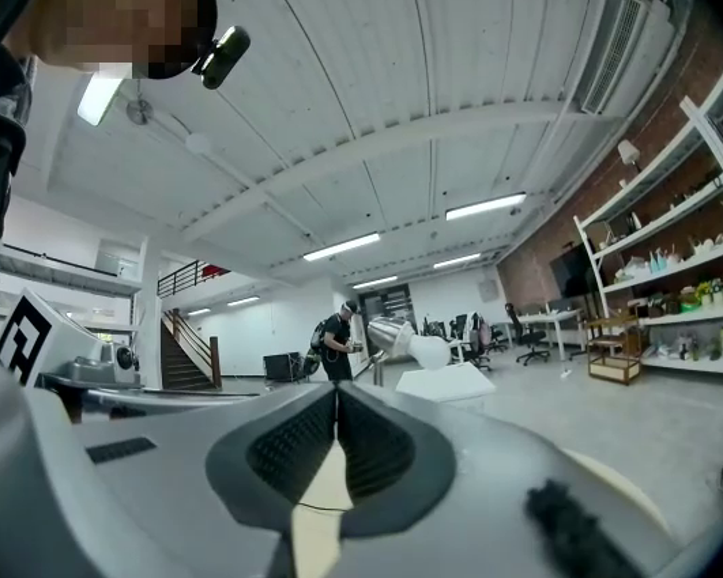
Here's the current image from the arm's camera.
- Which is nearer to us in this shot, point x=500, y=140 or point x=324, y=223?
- Point x=500, y=140.
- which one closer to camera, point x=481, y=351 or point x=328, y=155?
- Point x=328, y=155.
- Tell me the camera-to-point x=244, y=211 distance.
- 203 centimeters.
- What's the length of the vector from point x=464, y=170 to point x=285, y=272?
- 377 centimeters.
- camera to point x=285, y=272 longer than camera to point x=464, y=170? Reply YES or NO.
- YES.
